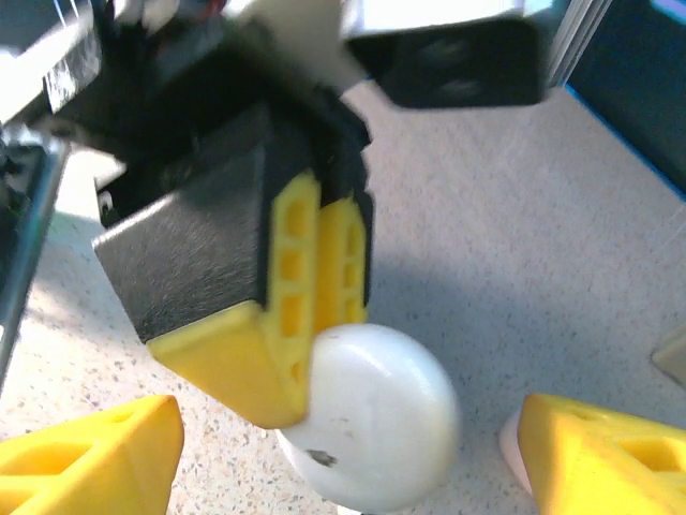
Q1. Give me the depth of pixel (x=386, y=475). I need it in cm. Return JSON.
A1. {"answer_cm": 9.9}

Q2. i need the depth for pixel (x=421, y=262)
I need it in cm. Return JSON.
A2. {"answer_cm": 39.3}

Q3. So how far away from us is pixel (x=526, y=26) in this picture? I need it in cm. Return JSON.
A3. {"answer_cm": 7.3}

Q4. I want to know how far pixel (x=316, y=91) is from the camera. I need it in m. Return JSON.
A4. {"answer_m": 0.123}

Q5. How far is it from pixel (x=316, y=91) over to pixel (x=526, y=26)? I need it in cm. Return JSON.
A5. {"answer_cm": 6.5}

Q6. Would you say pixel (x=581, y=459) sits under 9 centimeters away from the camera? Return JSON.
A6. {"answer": true}

